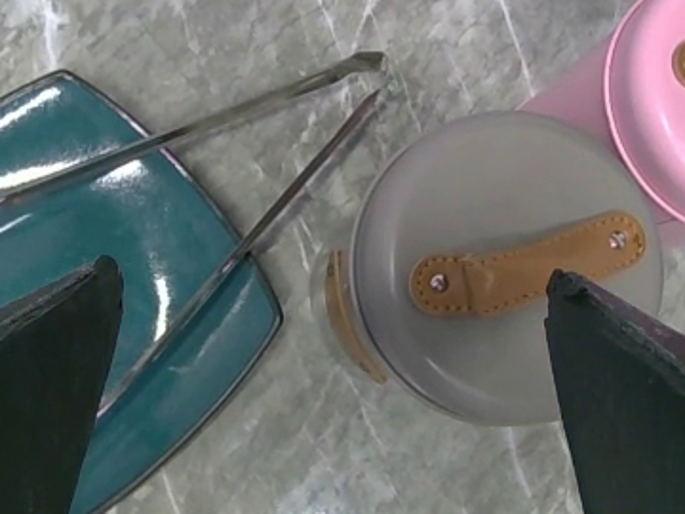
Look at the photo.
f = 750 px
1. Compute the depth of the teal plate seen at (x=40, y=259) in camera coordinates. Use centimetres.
35.9
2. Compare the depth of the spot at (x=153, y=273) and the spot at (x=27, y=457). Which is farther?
spot at (x=153, y=273)
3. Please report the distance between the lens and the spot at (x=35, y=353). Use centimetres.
11.4
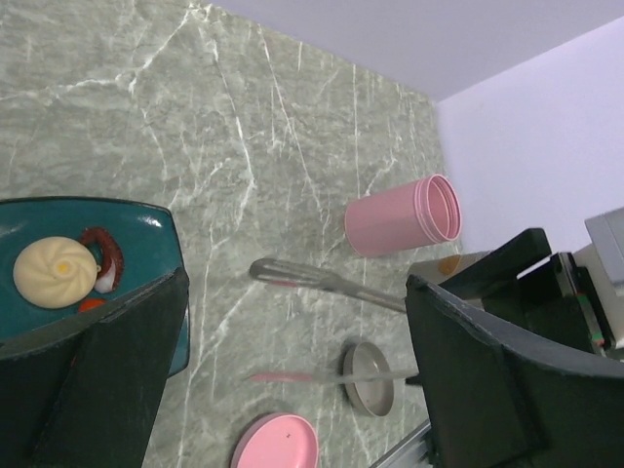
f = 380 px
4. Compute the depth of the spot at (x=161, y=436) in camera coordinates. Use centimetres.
37.9
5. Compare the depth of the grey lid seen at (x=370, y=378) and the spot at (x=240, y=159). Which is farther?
grey lid seen at (x=370, y=378)
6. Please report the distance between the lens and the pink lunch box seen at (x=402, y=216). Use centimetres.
56.8
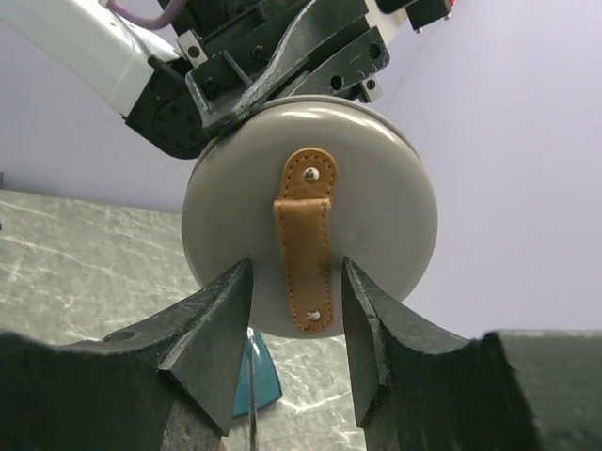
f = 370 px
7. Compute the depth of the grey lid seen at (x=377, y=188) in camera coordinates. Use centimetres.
13.5
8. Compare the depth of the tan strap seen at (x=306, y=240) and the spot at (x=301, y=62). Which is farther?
spot at (x=301, y=62)
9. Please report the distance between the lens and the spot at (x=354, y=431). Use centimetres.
60.3
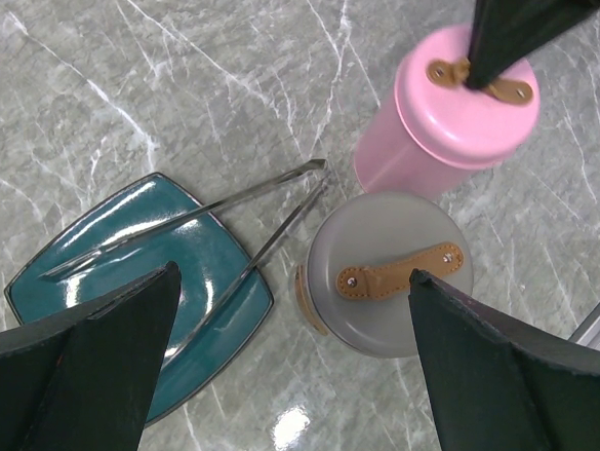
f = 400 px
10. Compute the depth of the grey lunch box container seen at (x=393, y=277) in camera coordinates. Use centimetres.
23.3
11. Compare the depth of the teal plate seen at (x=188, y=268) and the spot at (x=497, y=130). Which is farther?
teal plate seen at (x=188, y=268)
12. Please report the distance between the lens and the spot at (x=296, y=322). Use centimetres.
39.2
